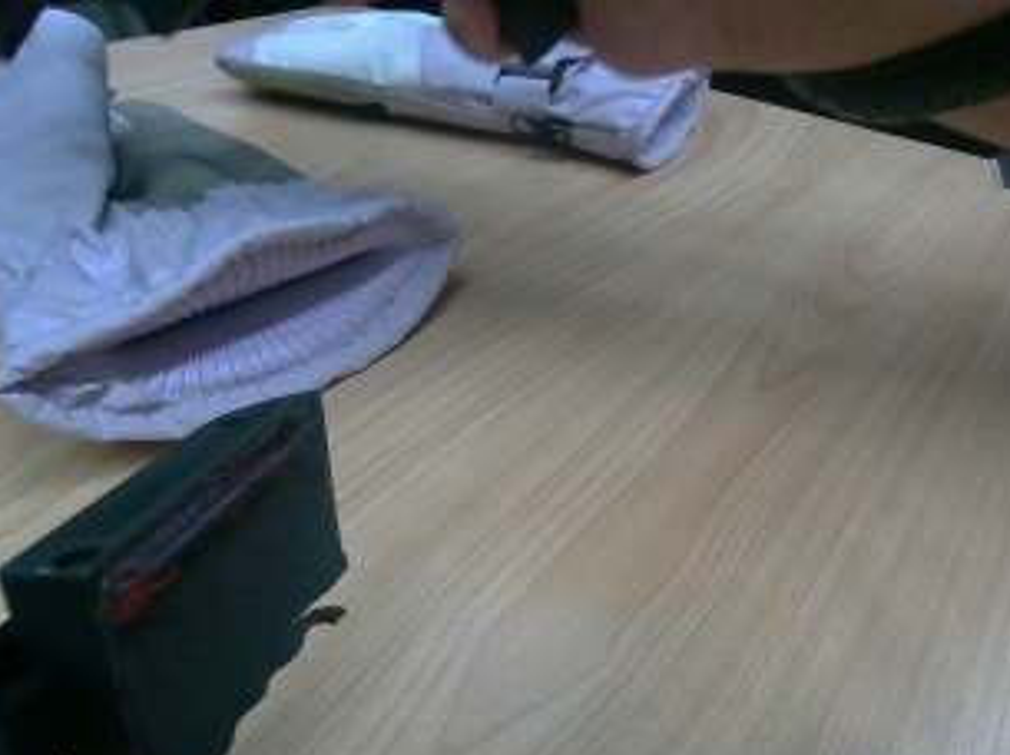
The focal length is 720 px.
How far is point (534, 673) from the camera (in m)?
0.132
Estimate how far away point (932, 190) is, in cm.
32.3
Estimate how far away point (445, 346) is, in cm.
21.2
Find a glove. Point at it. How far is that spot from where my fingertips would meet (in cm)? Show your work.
Where the fingertips would meet: pixel (684, 438), depth ≈ 11.2 cm
Glove: pixel (349, 57), depth ≈ 33.8 cm
Ahead = object depth − fingertip depth = 33.8 − 11.2 = 22.6 cm
Right of the fingertips ≈ -13.7 cm
Down from the fingertips ≈ -16.7 cm
Straight-line distance = √(ahead² + right² + down²) = √(22.6² + (-13.7)² + (-16.7)²) = 31.3 cm
